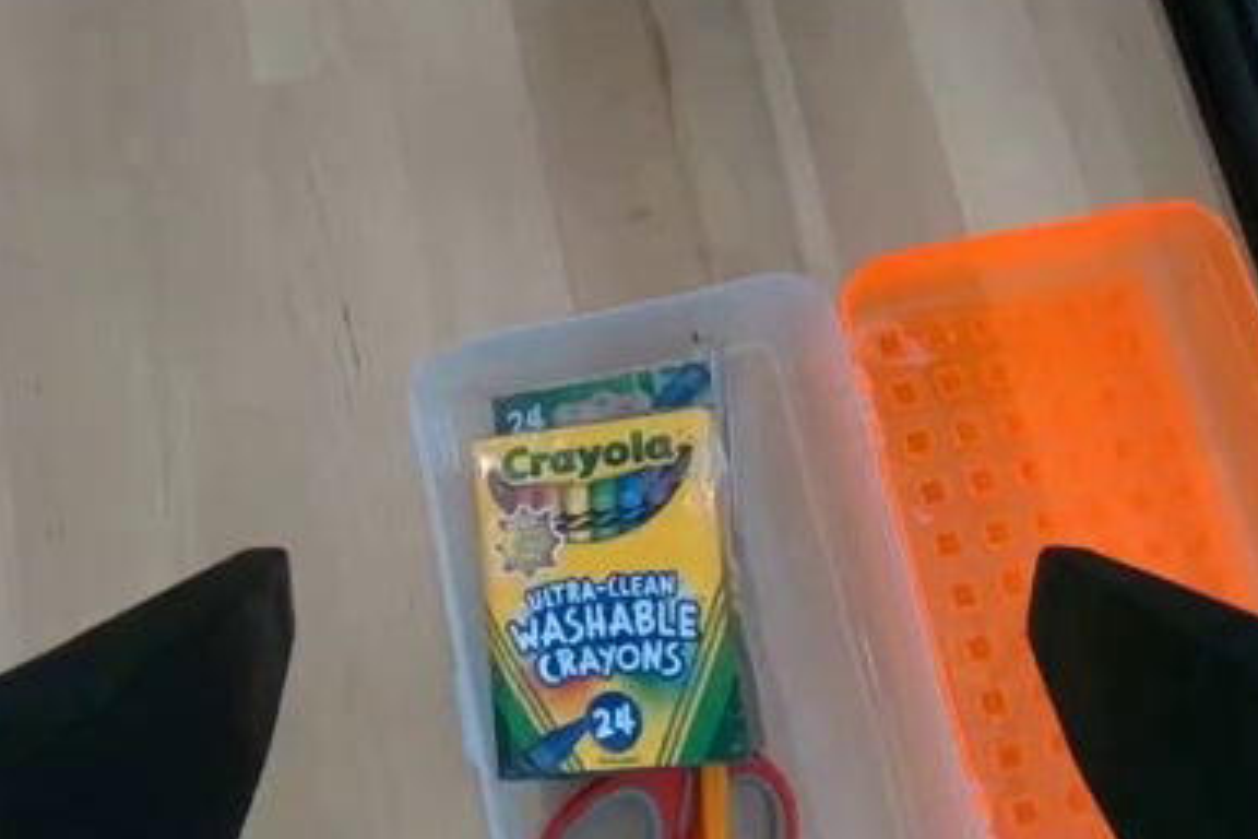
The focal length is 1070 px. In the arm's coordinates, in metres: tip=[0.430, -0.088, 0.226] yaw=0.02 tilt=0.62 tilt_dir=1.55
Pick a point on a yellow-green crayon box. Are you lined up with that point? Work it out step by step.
Yellow-green crayon box: at (614, 630)
Where the gripper would land, going straight down: (573, 659)
Gap right in the picture ≈ 0.011 m
Gap up in the picture ≈ 0.008 m
Picture right, in the arm's axes = (cos(yaw), sin(yaw)) = (cos(0.02), sin(0.02)) = (1.000, 0.020)
Picture up, in the arm's axes = (-sin(yaw), cos(yaw)) = (-0.020, 1.000)
Move = gap right · picture right + gap up · picture up = 0.011 · (1.000, 0.020) + 0.008 · (-0.020, 1.000) = (0.011, 0.008) m
Goal = tip + move = (0.430, -0.088) + (0.011, 0.008) = (0.441, -0.080) m
Length of the move = √(0.011² + 0.008²) = 0.014 m
Lined up (within 0.02 m)? 0.014 < 0.02, so yes
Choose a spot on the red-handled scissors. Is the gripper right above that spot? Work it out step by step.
Red-handled scissors: at (650, 794)
Where the gripper would land, going straight down: (573, 659)
Gap right in the picture ≈ 0.024 m
Gap up in the picture ≈ -0.037 m
Picture right, in the arm's axes = (cos(yaw), sin(yaw)) = (cos(0.02), sin(0.02)) = (1.000, 0.020)
Picture up, in the arm's axes = (-sin(yaw), cos(yaw)) = (-0.020, 1.000)
Move = gap right · picture right + gap up · picture up = 0.024 · (1.000, 0.020) + (-0.037) · (-0.020, 1.000) = (0.025, -0.037) m
Goal = tip + move = (0.430, -0.088) + (0.025, -0.037) = (0.455, -0.125) m
Length of the move = √(0.025² + (-0.037)²) = 0.045 m
Lined up (within 0.02 m)? 0.045 ≥ 0.02, so no
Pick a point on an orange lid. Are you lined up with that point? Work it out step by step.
Orange lid: at (1095, 417)
Where the gripper would land, going straight down: (573, 659)
Gap right in the picture ≈ 0.178 m
Gap up in the picture ≈ 0.080 m
Picture right, in the arm's axes = (cos(yaw), sin(yaw)) = (cos(0.02), sin(0.02)) = (1.000, 0.020)
Picture up, in the arm's axes = (-sin(yaw), cos(yaw)) = (-0.020, 1.000)
Move = gap right · picture right + gap up · picture up = 0.178 · (1.000, 0.020) + 0.080 · (-0.020, 1.000) = (0.176, 0.084) m
Goal = tip + move = (0.430, -0.088) + (0.176, 0.084) = (0.606, -0.004) m
Length of the move = √(0.176² + 0.084²) = 0.195 m
Lined up (within 0.02 m)? 0.195 ≥ 0.02, so no
